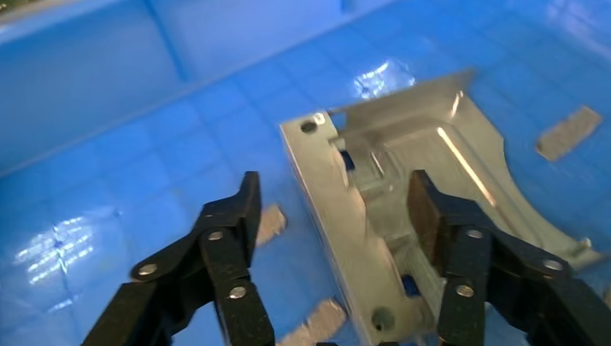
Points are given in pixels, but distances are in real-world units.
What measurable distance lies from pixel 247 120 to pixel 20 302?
16.9 cm

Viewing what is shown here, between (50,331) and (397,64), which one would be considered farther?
(397,64)

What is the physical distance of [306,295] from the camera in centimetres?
19.3

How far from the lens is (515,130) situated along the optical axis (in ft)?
0.778

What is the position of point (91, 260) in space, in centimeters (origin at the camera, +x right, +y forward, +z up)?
(-12.3, 21.5, -5.1)

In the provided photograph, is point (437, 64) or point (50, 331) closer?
point (50, 331)

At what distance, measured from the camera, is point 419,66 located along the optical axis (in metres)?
0.278

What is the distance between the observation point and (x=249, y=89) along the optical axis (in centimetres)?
28.1

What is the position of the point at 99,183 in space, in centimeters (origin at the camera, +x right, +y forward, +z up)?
(-13.6, 24.6, -0.7)

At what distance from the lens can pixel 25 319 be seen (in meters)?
0.200

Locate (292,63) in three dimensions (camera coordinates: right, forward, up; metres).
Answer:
(-0.010, 0.291, 0.086)

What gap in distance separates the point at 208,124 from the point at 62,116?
95 millimetres

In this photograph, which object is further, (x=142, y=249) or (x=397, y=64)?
(x=397, y=64)

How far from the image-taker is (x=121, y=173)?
0.249 meters

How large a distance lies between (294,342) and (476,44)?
25.0 centimetres

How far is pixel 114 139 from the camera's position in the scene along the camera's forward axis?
10.48 inches

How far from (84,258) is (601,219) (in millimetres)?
291

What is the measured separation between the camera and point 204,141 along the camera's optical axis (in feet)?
0.845

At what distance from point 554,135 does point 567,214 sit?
0.188 feet

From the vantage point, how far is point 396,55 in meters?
0.285

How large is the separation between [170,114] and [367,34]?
0.168 m
